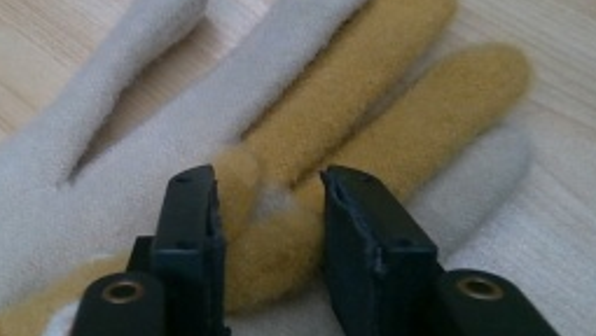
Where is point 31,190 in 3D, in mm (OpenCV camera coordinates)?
(-63, 5, 113)

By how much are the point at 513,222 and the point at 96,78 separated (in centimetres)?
10.7

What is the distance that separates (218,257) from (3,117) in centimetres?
9.4

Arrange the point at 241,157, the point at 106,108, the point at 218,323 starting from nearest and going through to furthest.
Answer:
the point at 218,323, the point at 241,157, the point at 106,108

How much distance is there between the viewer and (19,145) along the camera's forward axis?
0.11 metres

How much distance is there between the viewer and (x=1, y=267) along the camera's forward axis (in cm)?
10.2

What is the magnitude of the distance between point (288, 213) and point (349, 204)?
15 millimetres

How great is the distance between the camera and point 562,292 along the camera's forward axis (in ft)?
0.40

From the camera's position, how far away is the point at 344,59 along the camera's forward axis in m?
0.13

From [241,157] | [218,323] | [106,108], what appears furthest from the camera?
[106,108]

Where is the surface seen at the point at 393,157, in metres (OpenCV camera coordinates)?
(0.019, -0.002, 0.107)

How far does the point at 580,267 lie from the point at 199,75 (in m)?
0.10

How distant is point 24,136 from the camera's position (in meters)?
0.11

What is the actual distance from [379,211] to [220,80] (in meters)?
0.06

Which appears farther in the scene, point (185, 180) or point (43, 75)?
point (43, 75)

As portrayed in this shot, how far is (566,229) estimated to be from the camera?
0.13 m

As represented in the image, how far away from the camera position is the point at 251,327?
0.288ft

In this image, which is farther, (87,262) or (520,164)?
(520,164)

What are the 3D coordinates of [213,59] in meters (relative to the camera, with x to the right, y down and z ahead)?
(-0.023, -0.030, 0.137)

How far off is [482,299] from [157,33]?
0.10 metres

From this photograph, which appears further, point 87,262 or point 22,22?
point 22,22

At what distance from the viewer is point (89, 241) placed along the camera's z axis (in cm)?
9.4

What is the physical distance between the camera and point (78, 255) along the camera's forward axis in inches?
3.65
